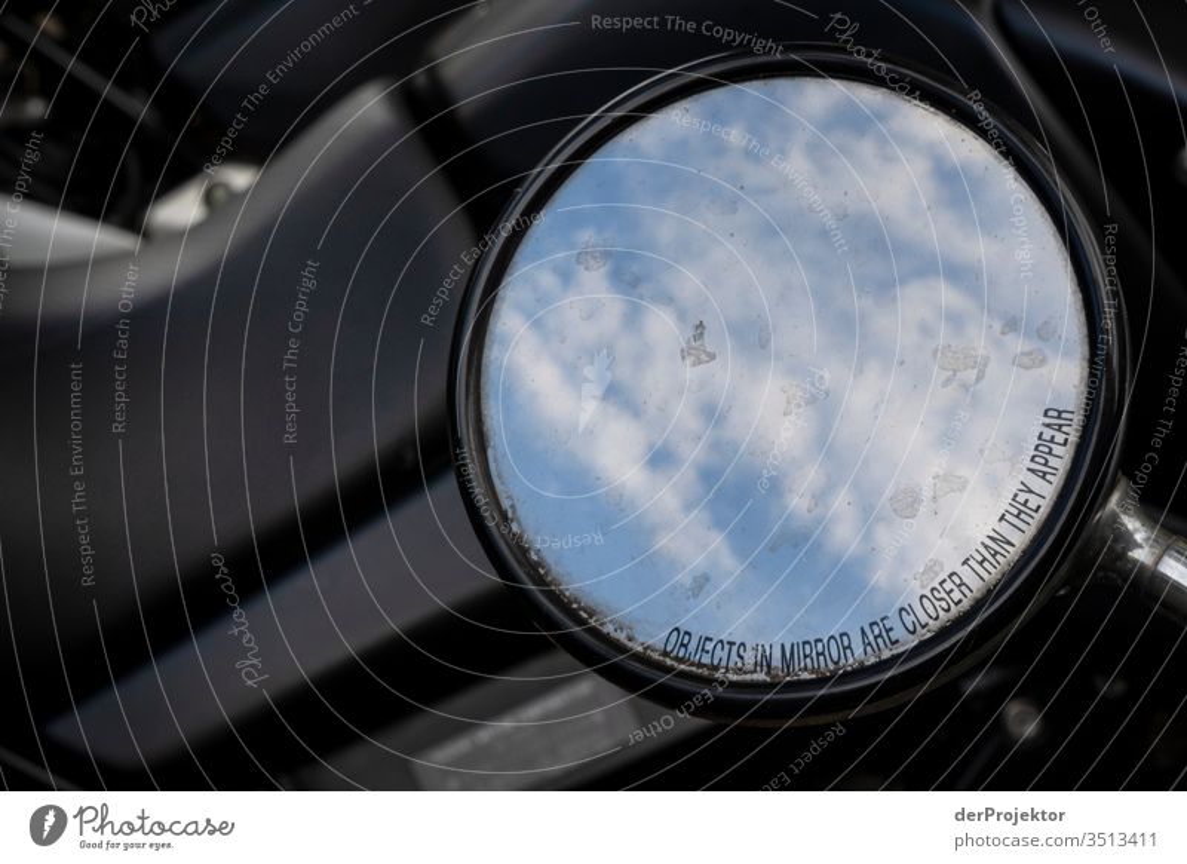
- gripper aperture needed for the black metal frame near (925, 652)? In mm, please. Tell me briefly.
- To fit around the black metal frame near (925, 652), the fingers should spread 101mm.
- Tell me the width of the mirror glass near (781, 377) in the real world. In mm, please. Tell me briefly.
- The mirror glass near (781, 377) is roughly 95mm across.
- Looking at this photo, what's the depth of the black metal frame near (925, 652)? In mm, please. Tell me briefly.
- Relative to the camera, the black metal frame near (925, 652) sits at a depth of 211mm.
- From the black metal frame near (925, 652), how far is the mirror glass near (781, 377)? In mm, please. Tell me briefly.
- Going straight from the black metal frame near (925, 652) to the mirror glass near (781, 377) covers 46mm.
